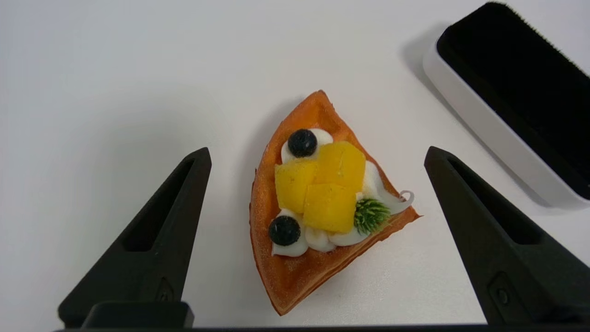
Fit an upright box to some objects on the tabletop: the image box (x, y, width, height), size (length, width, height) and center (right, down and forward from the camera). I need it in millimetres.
- waffle with fruit: [250, 90, 169, 225]; [77, 73, 56]; [3, 15, 146] mm

